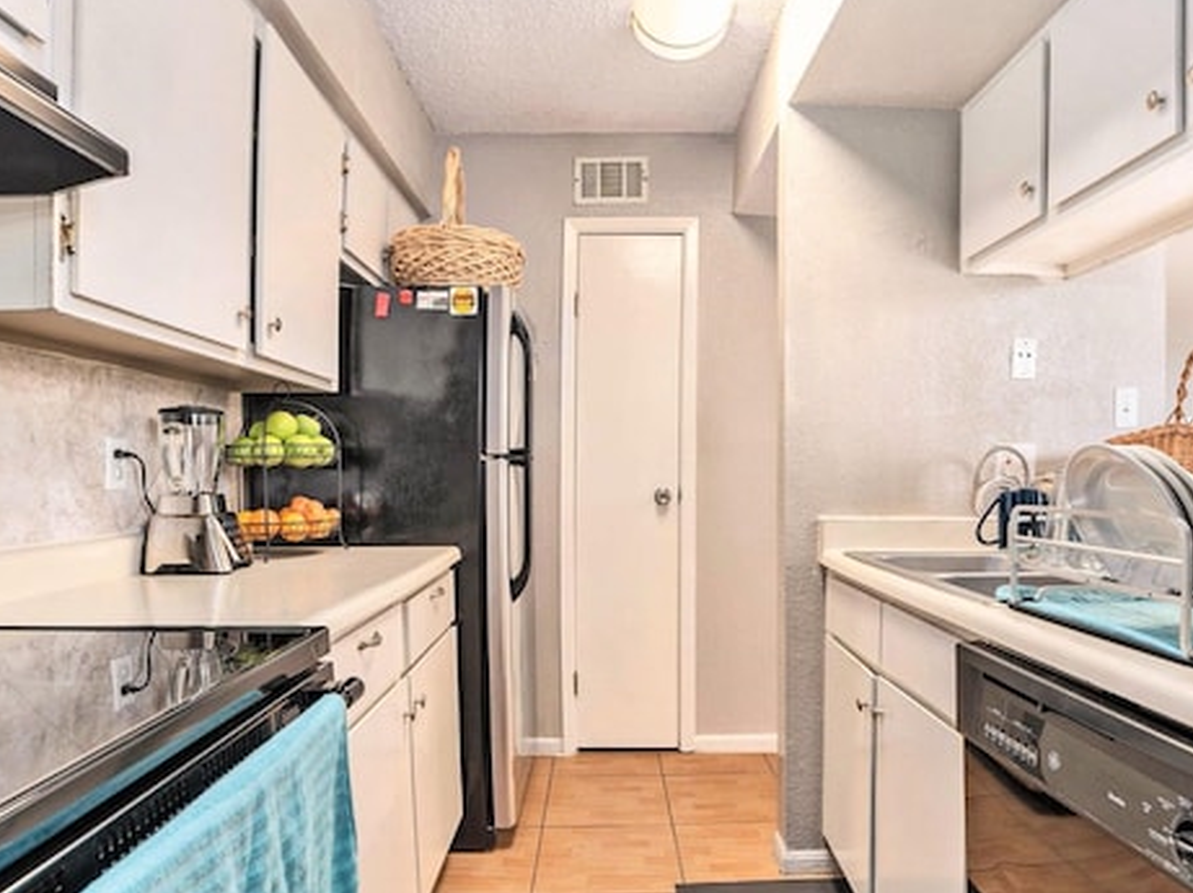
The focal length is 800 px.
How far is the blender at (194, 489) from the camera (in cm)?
169.4
